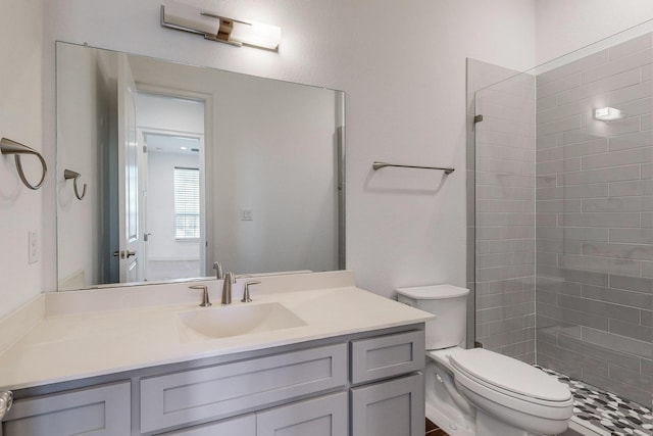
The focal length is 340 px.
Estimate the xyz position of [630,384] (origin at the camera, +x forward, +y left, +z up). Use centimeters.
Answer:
(192, -170, -93)

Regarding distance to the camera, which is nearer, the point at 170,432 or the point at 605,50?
the point at 170,432

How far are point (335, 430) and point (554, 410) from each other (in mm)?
830

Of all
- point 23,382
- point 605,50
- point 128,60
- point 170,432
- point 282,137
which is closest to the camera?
point 23,382

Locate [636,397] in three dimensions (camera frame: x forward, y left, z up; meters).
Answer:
(1.88, -1.71, -0.99)

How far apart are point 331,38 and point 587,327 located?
2.30 m

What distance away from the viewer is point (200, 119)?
1.53 meters

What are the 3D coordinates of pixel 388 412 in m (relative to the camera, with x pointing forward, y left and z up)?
(1.23, -0.22, -0.70)

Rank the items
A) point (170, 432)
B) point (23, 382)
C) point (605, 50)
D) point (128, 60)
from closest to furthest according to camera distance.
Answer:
point (23, 382) → point (170, 432) → point (128, 60) → point (605, 50)

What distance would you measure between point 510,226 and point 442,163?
2.37 feet

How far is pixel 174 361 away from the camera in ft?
2.98

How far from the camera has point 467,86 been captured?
2.19m

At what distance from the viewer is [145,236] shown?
4.77 feet

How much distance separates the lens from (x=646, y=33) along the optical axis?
6.14 ft

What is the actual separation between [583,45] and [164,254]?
281cm

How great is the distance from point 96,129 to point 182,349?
3.29 feet

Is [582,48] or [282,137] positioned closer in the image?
[282,137]

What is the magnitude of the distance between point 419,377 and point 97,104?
1.67 m

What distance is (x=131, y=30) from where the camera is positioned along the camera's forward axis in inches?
54.0

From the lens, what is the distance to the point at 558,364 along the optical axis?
226cm

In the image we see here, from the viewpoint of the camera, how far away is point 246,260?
161cm

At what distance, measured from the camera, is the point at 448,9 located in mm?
2113

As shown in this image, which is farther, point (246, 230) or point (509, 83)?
point (509, 83)
